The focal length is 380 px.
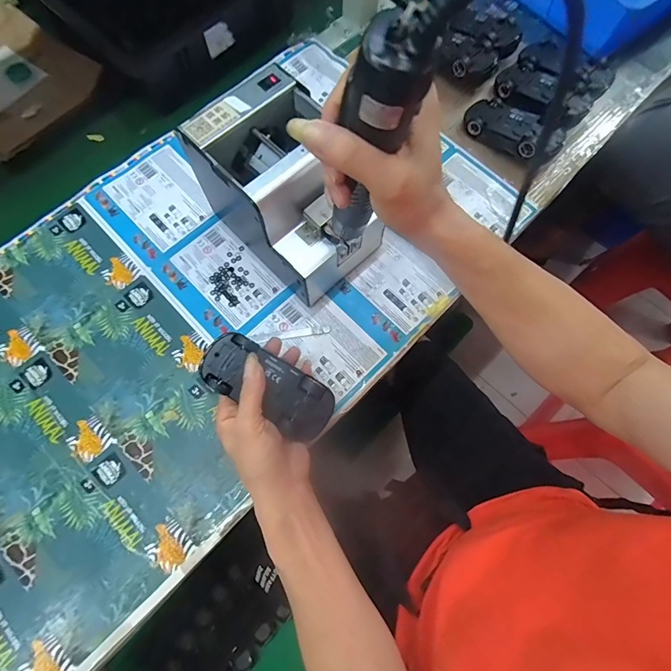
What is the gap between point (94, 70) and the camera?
574mm

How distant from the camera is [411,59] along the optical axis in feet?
0.560

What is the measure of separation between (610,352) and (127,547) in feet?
1.618

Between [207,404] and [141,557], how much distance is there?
160mm

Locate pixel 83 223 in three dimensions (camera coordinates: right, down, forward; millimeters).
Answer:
(-332, -147, 500)

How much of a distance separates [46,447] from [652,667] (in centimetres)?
53.4

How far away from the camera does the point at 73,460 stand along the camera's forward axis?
0.409 meters

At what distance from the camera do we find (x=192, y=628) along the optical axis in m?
0.996

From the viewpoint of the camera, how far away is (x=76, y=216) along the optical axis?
50.2cm

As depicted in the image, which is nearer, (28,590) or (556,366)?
(556,366)

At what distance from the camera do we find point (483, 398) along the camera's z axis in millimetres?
673

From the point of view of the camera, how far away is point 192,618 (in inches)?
39.58

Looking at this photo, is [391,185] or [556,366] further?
[556,366]

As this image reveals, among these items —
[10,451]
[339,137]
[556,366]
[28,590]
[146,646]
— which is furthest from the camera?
[146,646]

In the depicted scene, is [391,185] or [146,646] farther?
[146,646]

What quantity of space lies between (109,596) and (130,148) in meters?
0.729

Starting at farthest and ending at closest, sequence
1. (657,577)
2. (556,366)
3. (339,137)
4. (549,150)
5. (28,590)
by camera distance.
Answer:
(549,150) > (28,590) > (556,366) > (657,577) > (339,137)

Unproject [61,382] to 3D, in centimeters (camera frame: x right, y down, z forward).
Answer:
(-31.3, 5.4, 43.4)

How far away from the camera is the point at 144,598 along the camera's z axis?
0.370 meters

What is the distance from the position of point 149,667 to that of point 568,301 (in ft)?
4.040

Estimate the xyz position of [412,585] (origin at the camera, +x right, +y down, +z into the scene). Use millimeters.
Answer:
(95, 307, 466)

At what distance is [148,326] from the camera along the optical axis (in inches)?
18.01

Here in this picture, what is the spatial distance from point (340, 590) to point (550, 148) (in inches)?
22.63
